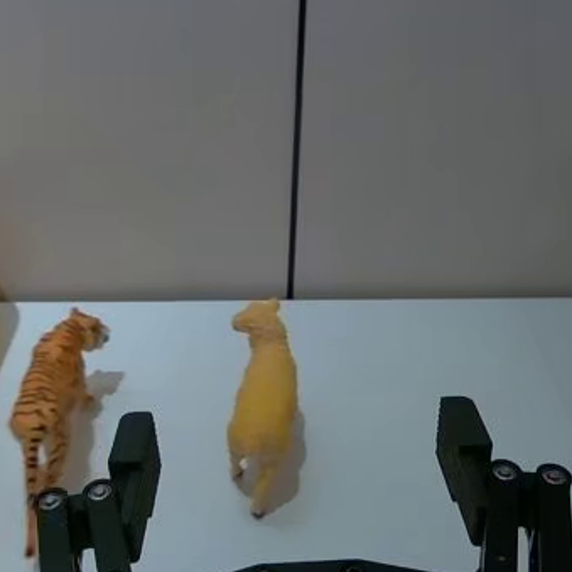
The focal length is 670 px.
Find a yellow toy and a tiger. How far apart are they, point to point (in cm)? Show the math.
Yellow toy: at (265, 402), depth ≈ 28.7 cm
Tiger: at (56, 385), depth ≈ 30.0 cm
Offset in the image plane ≈ 9.5 cm
Depth offset = 30.0 − 28.7 = 1.3 cm
Distance = √(offset in the image plane² + depth offset²) = √(9.5² + 1.3²) = 9.6 cm
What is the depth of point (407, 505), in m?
0.309
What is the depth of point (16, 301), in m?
0.435
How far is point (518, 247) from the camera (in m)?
0.425
